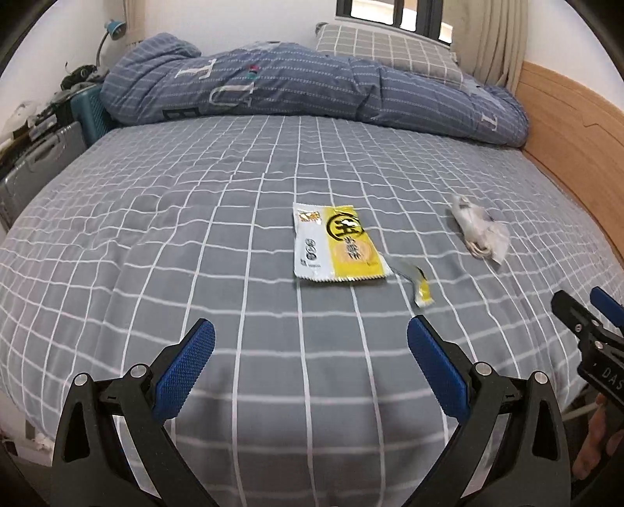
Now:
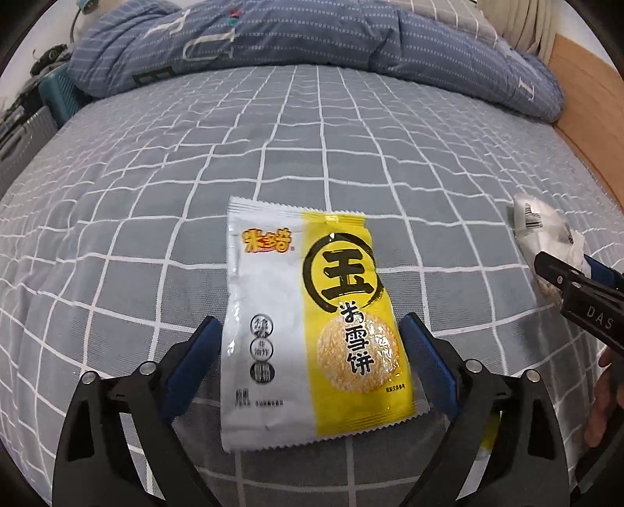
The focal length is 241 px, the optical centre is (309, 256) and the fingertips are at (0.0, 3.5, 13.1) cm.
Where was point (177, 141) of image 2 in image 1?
[234, 169]
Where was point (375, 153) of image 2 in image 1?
[357, 180]
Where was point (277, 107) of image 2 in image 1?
[294, 152]
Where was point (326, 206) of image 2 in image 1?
[332, 205]
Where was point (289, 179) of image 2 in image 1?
[311, 193]
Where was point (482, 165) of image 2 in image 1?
[429, 185]
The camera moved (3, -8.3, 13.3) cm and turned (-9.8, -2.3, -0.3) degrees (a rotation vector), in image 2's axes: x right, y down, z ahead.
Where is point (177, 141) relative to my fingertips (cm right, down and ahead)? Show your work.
Same point in image 1: (234, 169)
Lens distortion: too large to triangulate
Estimated depth ≈ 20.9 cm
Right of the camera ≈ -14.2 cm
Down from the camera ≈ -12.4 cm
Offset = (right, down, depth) − fingertips = (-14.2, -12.4, 20.9) − (0.0, 3.5, 13.1) = (-14.2, -15.9, 7.8) cm
Would the fingertips close on that exact spot? no
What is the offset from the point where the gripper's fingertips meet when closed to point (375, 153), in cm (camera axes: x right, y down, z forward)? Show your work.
Same point in image 1: (357, 180)
Lens distortion: too large to triangulate
Estimated depth ≈ 19.3 cm
Right of the camera ≈ 5.8 cm
Down from the camera ≈ -9.1 cm
Offset = (right, down, depth) − fingertips = (5.8, -9.1, 19.3) − (0.0, 3.5, 13.1) = (5.8, -12.6, 6.2) cm
Would the fingertips close on that exact spot? no
